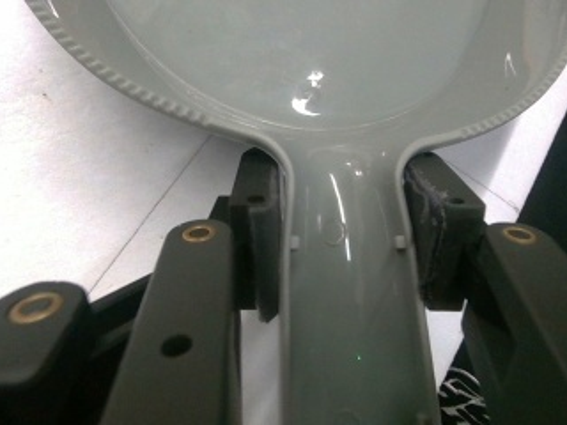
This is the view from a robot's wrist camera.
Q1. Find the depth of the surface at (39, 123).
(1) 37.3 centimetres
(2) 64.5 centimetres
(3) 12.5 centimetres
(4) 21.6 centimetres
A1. 3

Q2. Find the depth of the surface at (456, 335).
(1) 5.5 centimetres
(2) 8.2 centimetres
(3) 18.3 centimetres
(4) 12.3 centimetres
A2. 4

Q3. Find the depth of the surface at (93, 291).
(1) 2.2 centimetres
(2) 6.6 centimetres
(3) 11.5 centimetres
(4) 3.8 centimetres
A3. 3

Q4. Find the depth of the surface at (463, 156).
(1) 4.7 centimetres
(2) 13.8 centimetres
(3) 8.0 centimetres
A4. 2

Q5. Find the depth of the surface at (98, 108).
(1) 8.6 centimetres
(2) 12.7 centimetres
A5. 2

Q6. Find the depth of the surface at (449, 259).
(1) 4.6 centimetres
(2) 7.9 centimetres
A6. 2

